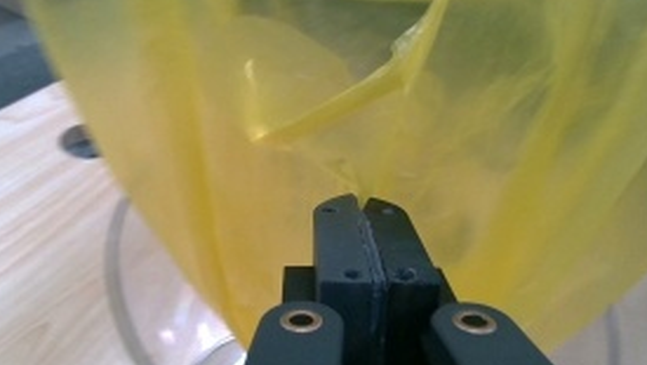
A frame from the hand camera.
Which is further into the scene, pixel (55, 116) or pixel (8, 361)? pixel (55, 116)
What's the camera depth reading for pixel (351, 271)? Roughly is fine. 0.09 meters
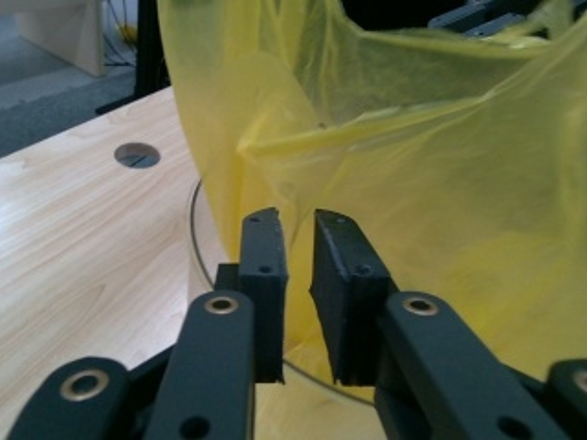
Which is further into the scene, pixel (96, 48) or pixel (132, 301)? pixel (96, 48)
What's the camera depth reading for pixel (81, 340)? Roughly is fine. 0.26 meters
